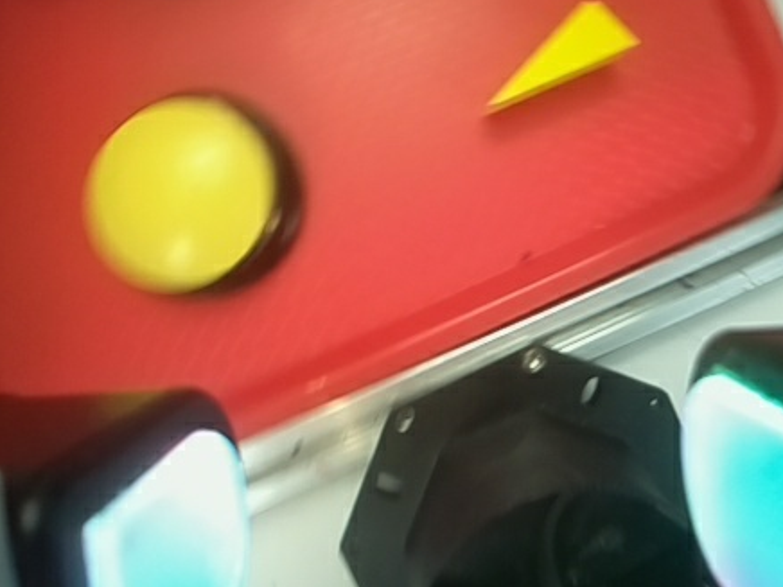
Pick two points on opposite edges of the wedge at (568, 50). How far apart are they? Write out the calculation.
Physical size ~ 6.6 cm
Endpoints: (487, 105), (617, 18)
Apparent size = sqrt((617 - 487)**2 + (105 - 18)**2) = 156 px
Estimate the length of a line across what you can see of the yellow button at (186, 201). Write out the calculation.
Physical size ~ 7.1 cm
Endpoints: (116, 131), (243, 257)
Apparent size = sqrt((243 - 116)**2 + (257 - 131)**2) = 179 px
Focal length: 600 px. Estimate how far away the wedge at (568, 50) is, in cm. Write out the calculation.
Depth = focal length * physical size / apparent size = 600 * 6.6 / 156 = 25.4 cm
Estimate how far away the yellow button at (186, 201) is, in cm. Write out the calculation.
Depth = focal length * physical size / apparent size = 600 * 7.1 / 179 = 23.8 cm
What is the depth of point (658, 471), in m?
0.253
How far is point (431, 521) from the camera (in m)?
0.219
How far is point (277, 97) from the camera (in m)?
0.265
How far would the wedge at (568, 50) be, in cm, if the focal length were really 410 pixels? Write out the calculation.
Depth = focal length * physical size / apparent size = 410 * 6.6 / 156 = 17.3 cm
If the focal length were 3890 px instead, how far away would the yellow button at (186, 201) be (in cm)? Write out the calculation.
Depth = focal length * physical size / apparent size = 3890 * 7.1 / 179 = 154.3 cm
